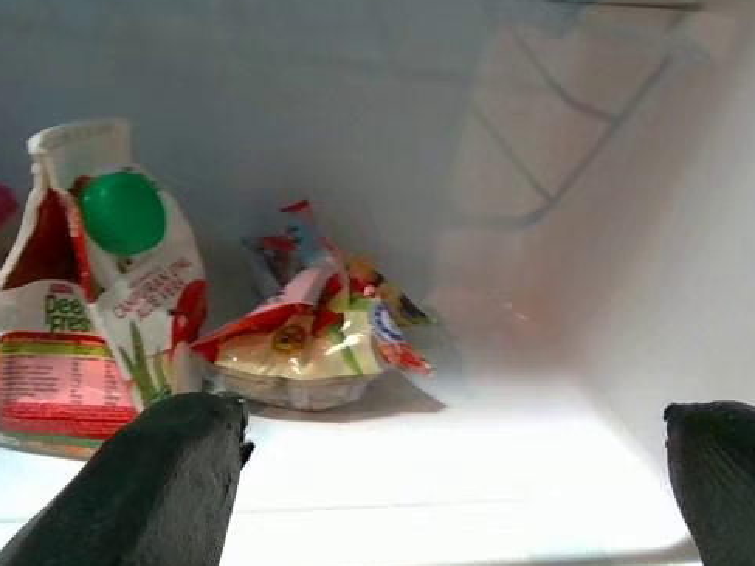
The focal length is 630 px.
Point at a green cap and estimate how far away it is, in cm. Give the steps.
Location: (123, 214)
Opposite edges: (113, 172), (134, 255)
Apparent span = √((134 − 113)² + (255 − 172)²) = 86 px
Real span ≈ 2.9 cm
Distance from the camera = focal length × real span ÷ apparent span = 630 × 2.9 ÷ 86 = 21.2 cm
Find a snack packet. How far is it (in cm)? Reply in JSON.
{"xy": [312, 338], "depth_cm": 26.3}
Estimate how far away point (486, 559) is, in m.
0.222
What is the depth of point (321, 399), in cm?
27.0
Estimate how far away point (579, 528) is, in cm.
24.0
